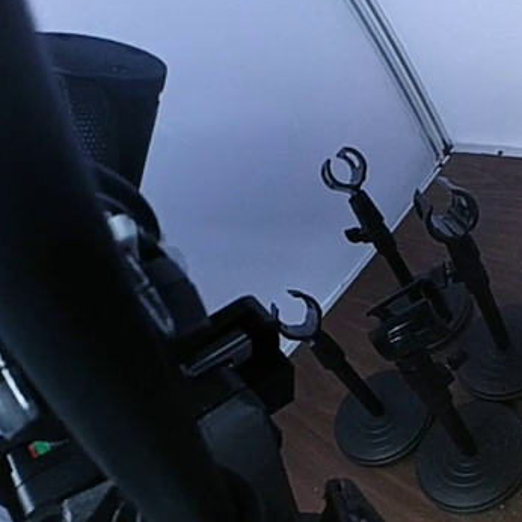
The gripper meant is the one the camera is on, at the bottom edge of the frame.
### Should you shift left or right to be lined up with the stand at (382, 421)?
Right.

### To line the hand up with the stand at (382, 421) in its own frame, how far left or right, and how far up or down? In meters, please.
Right by 0.158 m, then down by 0.281 m.

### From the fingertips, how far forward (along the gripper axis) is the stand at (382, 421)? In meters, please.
Around 0.297 m.

